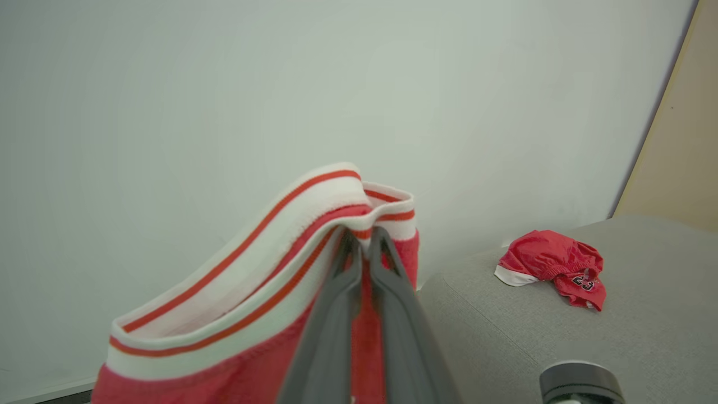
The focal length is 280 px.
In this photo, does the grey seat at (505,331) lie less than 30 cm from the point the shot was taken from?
no
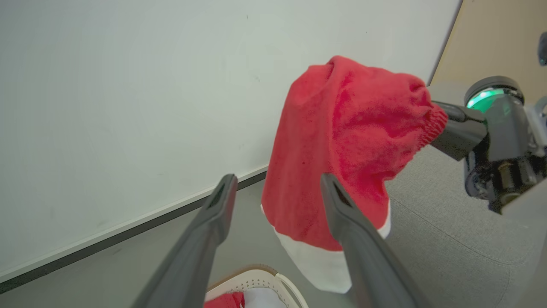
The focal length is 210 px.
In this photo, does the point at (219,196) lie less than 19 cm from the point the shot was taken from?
yes
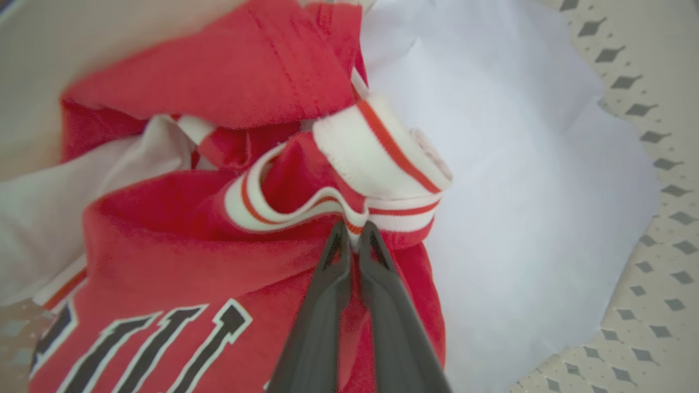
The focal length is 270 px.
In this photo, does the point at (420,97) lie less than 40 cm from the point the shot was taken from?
yes
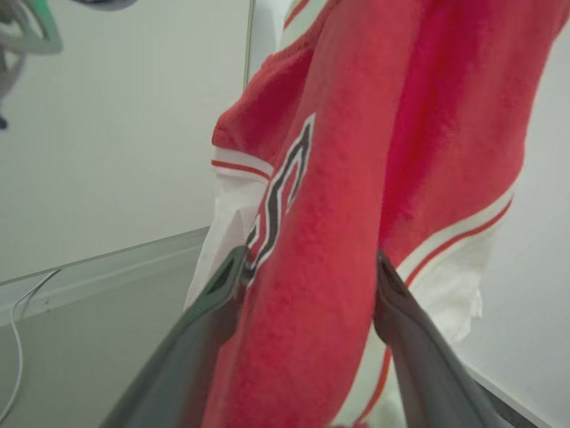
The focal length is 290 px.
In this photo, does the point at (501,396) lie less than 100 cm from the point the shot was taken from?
yes
